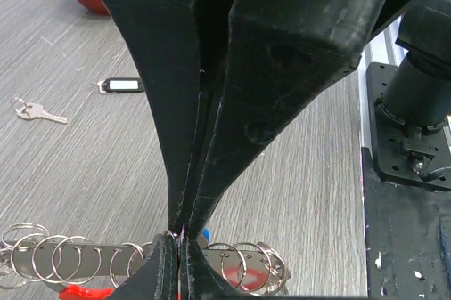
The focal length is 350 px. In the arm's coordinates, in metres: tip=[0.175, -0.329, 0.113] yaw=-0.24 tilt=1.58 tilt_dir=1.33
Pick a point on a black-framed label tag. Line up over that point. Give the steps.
Black-framed label tag: at (121, 84)
Spot straight below the gripper: (178, 245)
Gap right in the image ≈ -0.061 m
Gap up in the image ≈ 0.261 m
Image right, in the arm's axes = (cos(yaw), sin(yaw)) = (cos(-0.24), sin(-0.24)) = (0.971, -0.238)
Image up, in the arm's axes = (-sin(yaw), cos(yaw)) = (0.238, 0.971)
Move = gap right · image right + gap up · image up = -0.061 · (0.971, -0.238) + 0.261 · (0.238, 0.971) = (0.003, 0.268) m
New position = tip + move = (0.175, -0.329) + (0.003, 0.268) = (0.178, -0.061) m
Length of the move = √(0.003² + 0.268²) = 0.268 m
Lined up before the move (within 0.02 m)? 0.268 ≥ 0.02, so no
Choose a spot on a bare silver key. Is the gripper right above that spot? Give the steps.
Bare silver key: at (38, 111)
Spot straight below the gripper: (178, 245)
Gap right in the image ≈ -0.139 m
Gap up in the image ≈ 0.214 m
Image right, in the arm's axes = (cos(yaw), sin(yaw)) = (cos(-0.24), sin(-0.24)) = (0.971, -0.238)
Image up, in the arm's axes = (-sin(yaw), cos(yaw)) = (0.238, 0.971)
Move = gap right · image right + gap up · image up = -0.139 · (0.971, -0.238) + 0.214 · (0.238, 0.971) = (-0.084, 0.241) m
New position = tip + move = (0.175, -0.329) + (-0.084, 0.241) = (0.091, -0.088) m
Length of the move = √((-0.084)² + 0.241²) = 0.255 m
Lined up (within 0.02 m)? 0.255 ≥ 0.02, so no
